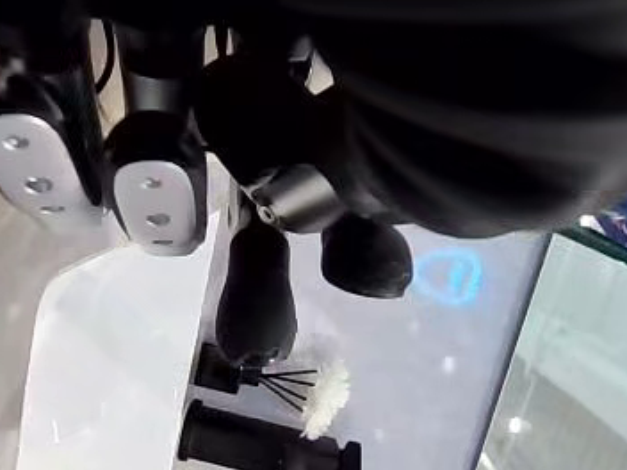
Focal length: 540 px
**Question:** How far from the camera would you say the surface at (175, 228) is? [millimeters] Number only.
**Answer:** 101

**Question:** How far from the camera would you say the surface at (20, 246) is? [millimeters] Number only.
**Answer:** 95

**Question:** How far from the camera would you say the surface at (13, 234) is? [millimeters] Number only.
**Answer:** 91

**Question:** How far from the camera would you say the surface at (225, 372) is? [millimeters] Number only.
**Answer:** 460

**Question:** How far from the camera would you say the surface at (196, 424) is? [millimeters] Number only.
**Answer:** 445

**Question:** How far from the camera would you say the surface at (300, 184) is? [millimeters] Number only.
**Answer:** 87

